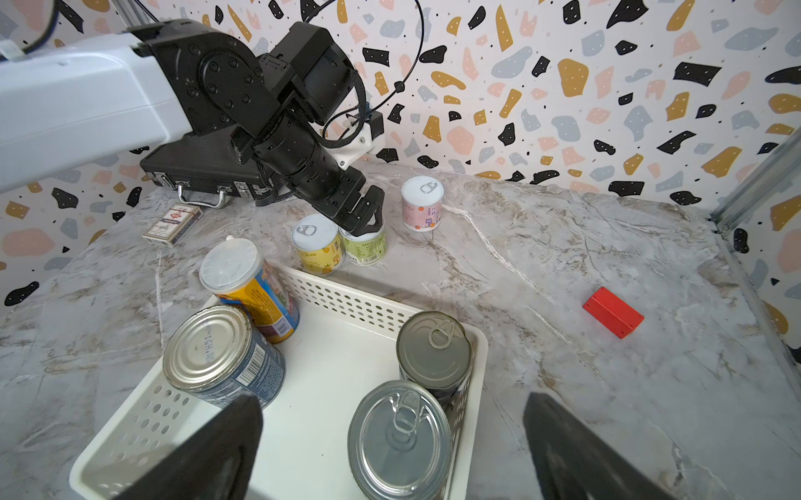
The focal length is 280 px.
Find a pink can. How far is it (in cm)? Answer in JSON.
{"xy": [421, 191], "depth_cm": 49.6}
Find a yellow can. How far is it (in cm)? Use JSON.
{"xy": [315, 233], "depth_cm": 44.9}
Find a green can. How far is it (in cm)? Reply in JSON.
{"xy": [365, 248], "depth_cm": 45.0}
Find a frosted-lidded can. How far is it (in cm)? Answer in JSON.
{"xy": [238, 275], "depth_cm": 29.9}
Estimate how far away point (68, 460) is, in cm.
33.0
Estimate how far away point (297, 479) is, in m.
0.306
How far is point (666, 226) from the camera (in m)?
0.495
